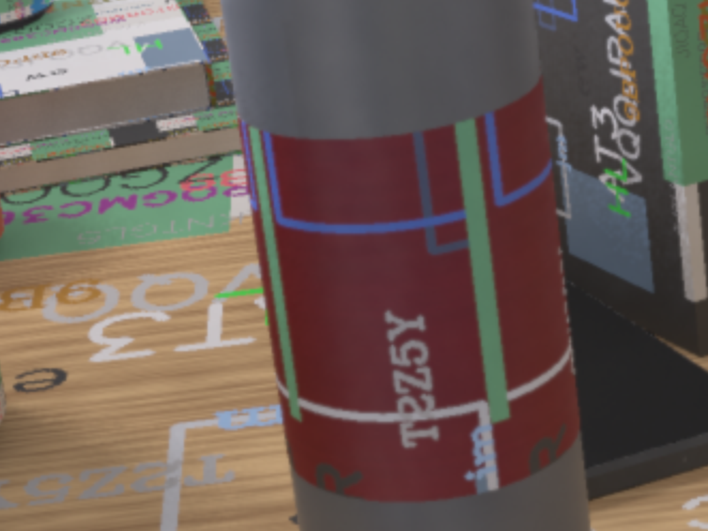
The spot at <413, 176> is at a depth of 47.5 cm.
Between the bottle at pixel <396, 153> and the spot at <7, 58>, the distance is 44.0 cm.
Relative to the camera, the bottle at pixel <396, 153> sits at a depth of 47.4 cm.
Between the spot at <418, 292> and the spot at <608, 324>, the distance is 17.7 cm.
